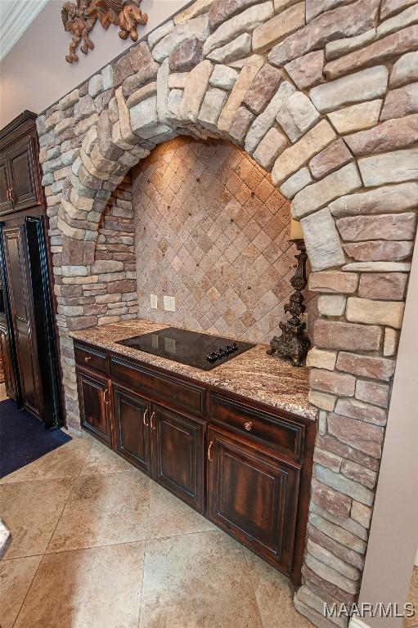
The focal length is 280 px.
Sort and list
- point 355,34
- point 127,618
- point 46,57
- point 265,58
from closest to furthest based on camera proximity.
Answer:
point 355,34, point 265,58, point 127,618, point 46,57

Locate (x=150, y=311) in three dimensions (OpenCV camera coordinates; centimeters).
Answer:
(-57, -2, 268)

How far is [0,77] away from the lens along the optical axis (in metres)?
2.58

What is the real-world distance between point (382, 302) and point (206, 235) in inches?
57.6

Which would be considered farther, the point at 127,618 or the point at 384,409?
the point at 127,618

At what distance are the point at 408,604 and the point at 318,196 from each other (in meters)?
1.73

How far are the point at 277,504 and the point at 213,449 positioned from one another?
39cm

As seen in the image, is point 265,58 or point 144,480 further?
point 144,480

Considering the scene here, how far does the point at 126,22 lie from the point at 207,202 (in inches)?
40.3

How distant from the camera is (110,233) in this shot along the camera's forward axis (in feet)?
8.18

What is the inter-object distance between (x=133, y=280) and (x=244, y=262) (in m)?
1.25

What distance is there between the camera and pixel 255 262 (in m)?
1.92

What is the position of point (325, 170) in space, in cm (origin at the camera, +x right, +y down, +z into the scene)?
(41, -50, 97)

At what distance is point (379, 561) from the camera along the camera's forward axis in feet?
3.46

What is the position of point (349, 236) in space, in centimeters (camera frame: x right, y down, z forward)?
(49, -27, 96)

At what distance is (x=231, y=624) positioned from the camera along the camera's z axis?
1265mm

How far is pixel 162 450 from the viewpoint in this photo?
5.86 ft

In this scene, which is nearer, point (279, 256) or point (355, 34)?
point (355, 34)

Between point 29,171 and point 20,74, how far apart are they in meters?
0.85

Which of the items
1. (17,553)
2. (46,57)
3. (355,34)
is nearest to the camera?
(355,34)

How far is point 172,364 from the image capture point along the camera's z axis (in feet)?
5.28

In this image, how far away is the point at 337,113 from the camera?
0.92 metres

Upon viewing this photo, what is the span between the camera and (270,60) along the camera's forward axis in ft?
3.39
